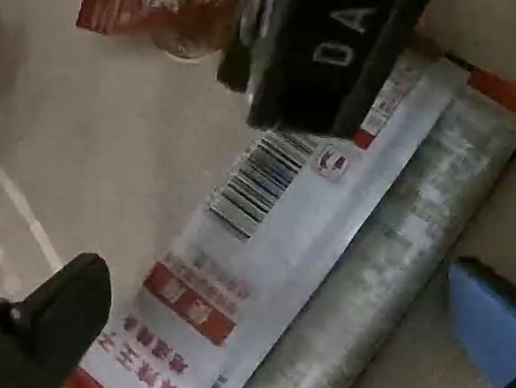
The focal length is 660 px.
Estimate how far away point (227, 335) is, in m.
0.146
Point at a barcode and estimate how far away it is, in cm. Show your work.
Pixel: (267, 169)
Endpoints: (240, 159), (282, 194)
Span in pixels = sqrt((282 - 240)^2 + (194 - 159)^2) = 55 px
True span: about 1.3 cm
Distance = focal length * true span / span in pixels = 660 * 1.3 / 55 = 15.6 cm
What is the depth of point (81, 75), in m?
0.185
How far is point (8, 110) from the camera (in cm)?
18.5
